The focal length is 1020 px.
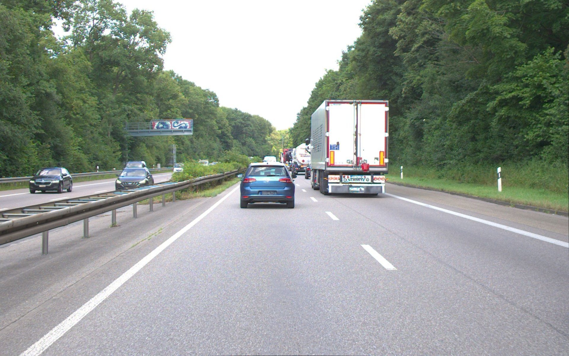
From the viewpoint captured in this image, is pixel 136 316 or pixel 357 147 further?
pixel 357 147

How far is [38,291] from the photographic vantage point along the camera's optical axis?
39.7 feet

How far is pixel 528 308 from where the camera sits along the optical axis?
10.5 metres

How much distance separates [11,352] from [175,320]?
1.96 metres

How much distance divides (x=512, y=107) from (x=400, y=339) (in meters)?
38.4

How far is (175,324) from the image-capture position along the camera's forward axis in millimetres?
9365

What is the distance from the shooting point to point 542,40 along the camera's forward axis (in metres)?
47.3

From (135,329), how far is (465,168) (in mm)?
51204

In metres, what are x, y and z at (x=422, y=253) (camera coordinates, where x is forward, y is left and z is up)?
(16.44, -2.26, -1.27)

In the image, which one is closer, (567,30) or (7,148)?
(567,30)

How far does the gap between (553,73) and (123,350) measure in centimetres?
3821

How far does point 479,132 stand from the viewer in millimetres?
58619

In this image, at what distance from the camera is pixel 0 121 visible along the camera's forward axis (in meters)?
65.9

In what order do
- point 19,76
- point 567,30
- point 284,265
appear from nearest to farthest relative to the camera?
point 284,265 → point 567,30 → point 19,76

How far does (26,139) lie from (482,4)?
36.3 metres

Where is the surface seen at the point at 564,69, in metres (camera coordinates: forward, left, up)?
(44.19, -12.27, 4.52)

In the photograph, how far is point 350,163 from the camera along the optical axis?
41017 mm

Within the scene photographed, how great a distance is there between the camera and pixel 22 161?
2842 inches

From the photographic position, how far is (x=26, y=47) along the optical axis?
262 feet

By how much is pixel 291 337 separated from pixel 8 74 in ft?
201

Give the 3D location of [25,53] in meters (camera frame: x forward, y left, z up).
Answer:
(69.29, 17.56, 8.21)

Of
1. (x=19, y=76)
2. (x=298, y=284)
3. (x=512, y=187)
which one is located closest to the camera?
(x=298, y=284)

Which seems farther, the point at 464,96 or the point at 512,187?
the point at 464,96
